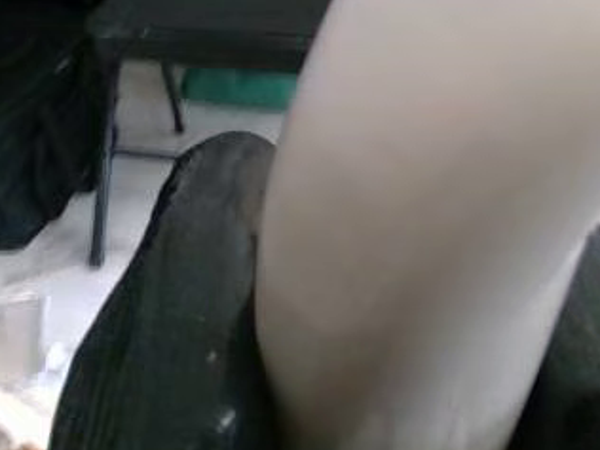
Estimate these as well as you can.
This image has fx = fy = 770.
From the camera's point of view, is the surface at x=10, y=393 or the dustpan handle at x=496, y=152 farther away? The surface at x=10, y=393, by depth.
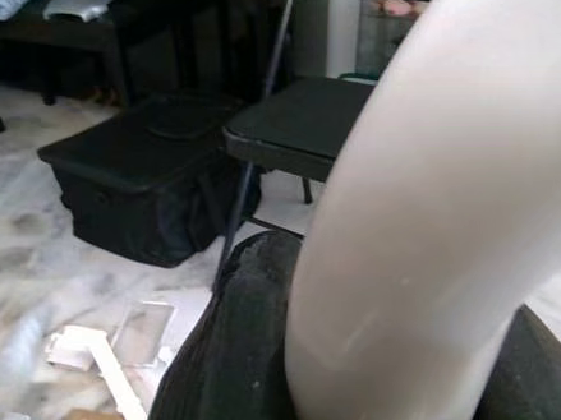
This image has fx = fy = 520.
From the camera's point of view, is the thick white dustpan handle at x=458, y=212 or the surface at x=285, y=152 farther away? The surface at x=285, y=152, by depth.
